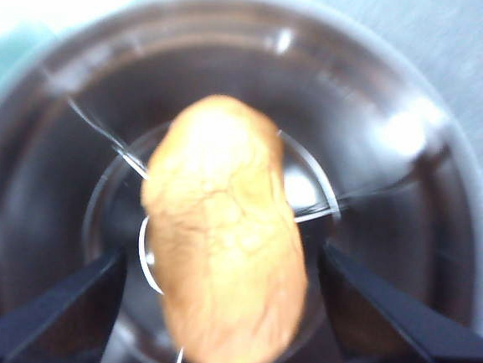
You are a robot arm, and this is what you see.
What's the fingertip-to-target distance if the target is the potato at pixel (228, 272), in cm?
1.5
